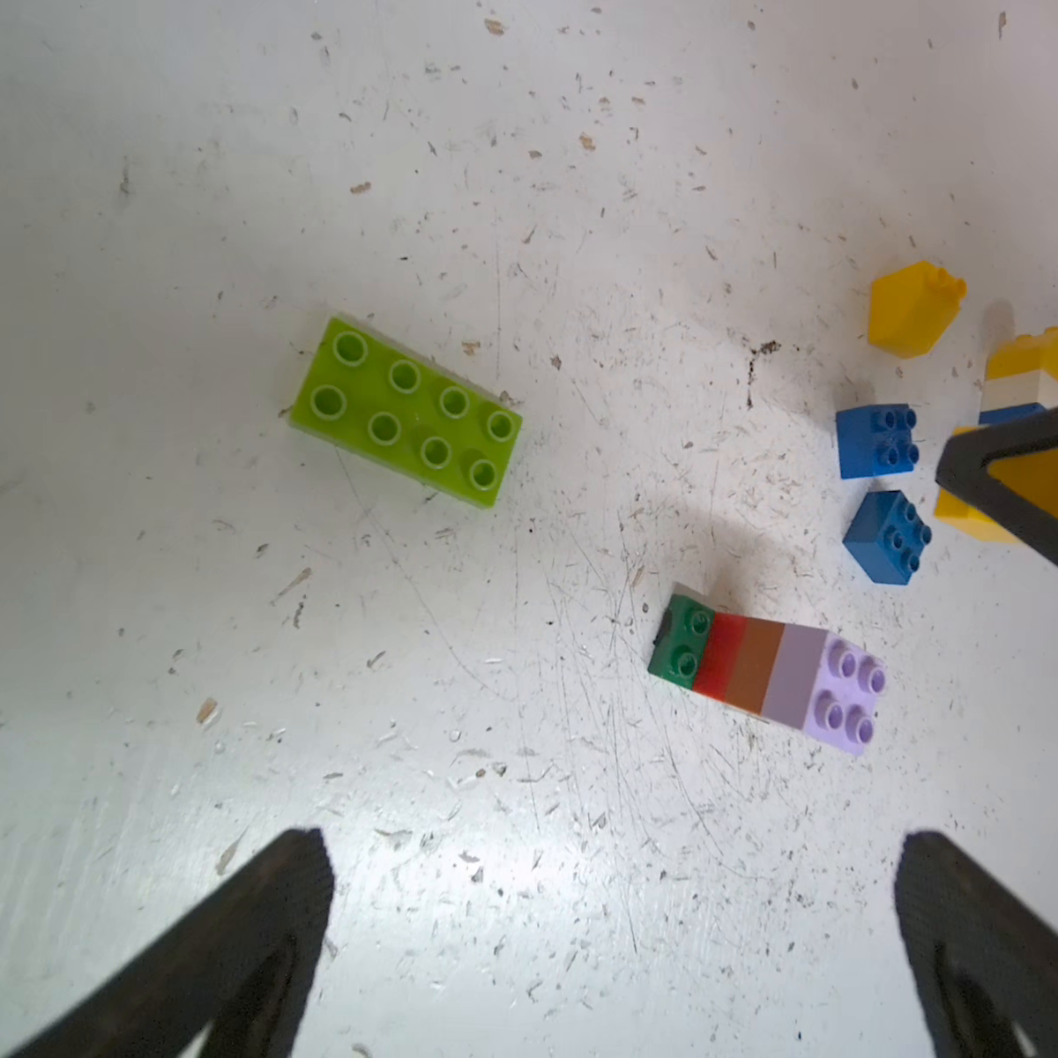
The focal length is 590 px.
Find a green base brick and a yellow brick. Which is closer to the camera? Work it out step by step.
Green base brick: pixel (378, 402), depth: about 17.6 cm
Yellow brick: pixel (919, 295), depth: about 28.4 cm
Comparison: 17.6 < 28.4
Answer: green base brick
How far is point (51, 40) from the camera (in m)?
0.148
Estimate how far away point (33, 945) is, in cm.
14.4
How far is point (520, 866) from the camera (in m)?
0.207
